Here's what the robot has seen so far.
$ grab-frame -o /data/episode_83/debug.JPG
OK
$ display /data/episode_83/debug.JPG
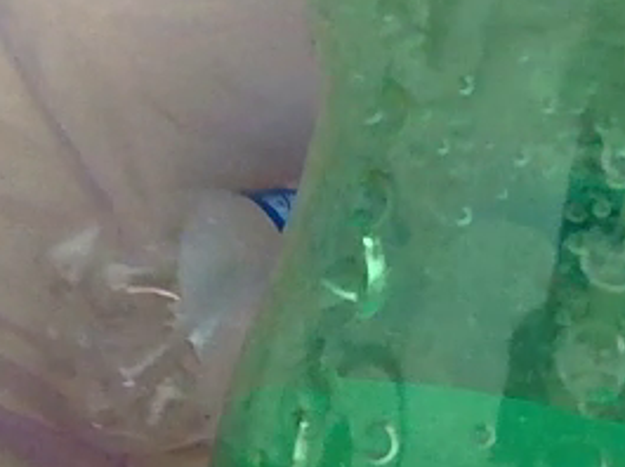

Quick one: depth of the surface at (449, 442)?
6.0 centimeters
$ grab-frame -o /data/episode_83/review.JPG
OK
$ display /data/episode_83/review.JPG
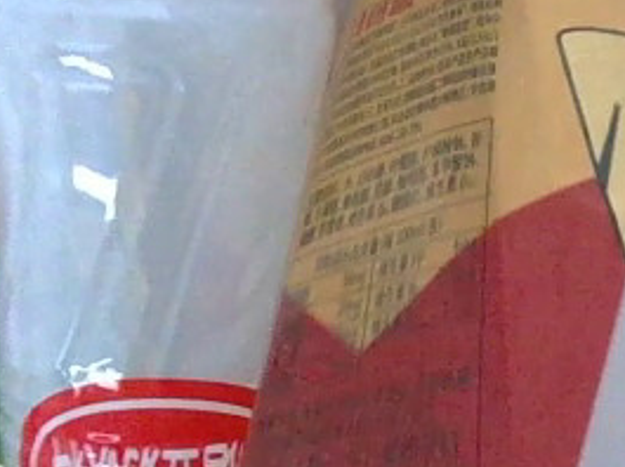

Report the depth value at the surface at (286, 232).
13.5 centimeters
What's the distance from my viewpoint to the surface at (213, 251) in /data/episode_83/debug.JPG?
22.1 centimeters
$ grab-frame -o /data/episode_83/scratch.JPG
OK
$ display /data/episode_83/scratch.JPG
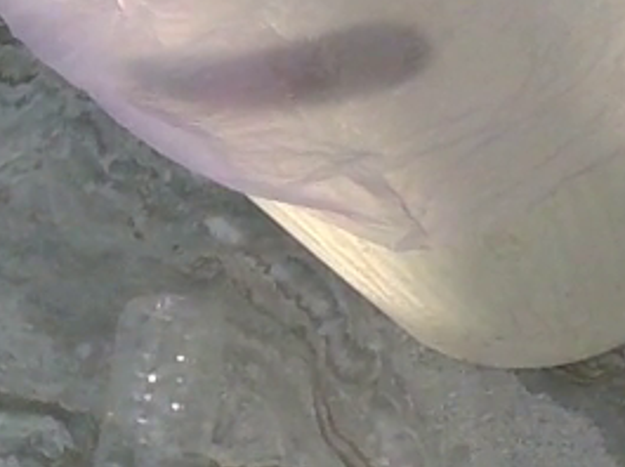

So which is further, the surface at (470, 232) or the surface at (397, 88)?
the surface at (470, 232)
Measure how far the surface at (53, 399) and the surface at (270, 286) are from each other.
15.5 centimeters
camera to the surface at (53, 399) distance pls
58.9 centimeters
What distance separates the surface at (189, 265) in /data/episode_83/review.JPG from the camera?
13.3 centimeters
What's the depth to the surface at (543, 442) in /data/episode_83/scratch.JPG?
43.1 centimeters
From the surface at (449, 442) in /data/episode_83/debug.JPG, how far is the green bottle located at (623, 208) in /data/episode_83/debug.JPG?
2.1 centimeters
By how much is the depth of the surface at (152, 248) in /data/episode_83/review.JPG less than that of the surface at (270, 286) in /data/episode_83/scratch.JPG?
42.2 centimeters
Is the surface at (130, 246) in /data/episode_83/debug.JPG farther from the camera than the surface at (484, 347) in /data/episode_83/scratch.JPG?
no
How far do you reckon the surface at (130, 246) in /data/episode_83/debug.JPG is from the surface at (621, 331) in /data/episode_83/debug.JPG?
18.1 centimeters
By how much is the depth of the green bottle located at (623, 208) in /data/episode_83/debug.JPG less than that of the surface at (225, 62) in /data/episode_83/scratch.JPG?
16.4 centimeters
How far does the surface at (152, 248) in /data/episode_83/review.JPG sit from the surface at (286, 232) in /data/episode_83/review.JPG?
1.9 centimeters
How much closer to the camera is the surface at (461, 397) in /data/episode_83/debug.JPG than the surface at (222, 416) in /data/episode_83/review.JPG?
7.7 centimeters
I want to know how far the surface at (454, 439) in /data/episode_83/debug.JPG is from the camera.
6.0 centimeters
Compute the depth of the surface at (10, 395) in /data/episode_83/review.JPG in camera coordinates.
14.8 centimeters
